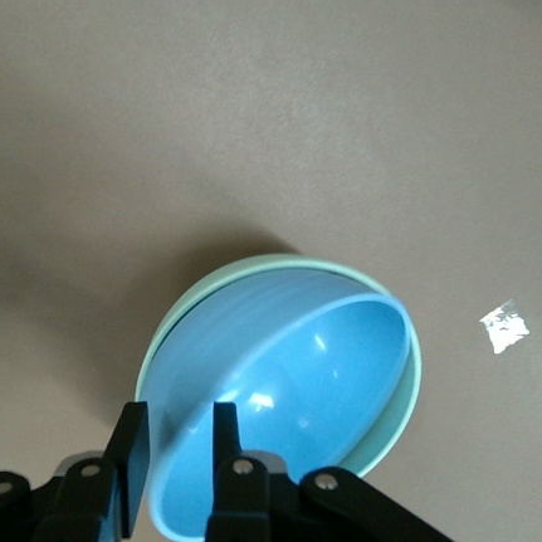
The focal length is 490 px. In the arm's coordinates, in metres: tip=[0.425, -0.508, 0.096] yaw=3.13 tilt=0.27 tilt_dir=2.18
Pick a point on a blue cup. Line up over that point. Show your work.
Blue cup: pixel (317, 360)
Going straight down, the gripper lands at: (180, 429)
Error right in the image ≈ 0.077 m
Error up in the image ≈ -0.023 m, ignoring height (the point only appears above the landing spot because of the viewpoint)
Image right, in the arm's axes = (cos(yaw), sin(yaw)) = (cos(3.13), sin(3.13)) = (-1.000, 0.012)
Image up, in the arm's axes = (-sin(yaw), cos(yaw)) = (-0.012, -1.000)
Move = error right × image right + error up × image up = 0.077 × (-1.000, 0.012) + (-0.023) × (-0.012, -1.000) = (-0.077, 0.024) m
Goal = tip + move = (0.425, -0.508) + (-0.077, 0.024) = (0.348, -0.484) m
Distance to move = √((-0.077)² + 0.024²) = 0.081 m
Lined up already (within 0.02 m)? 0.081 ≥ 0.02, so no
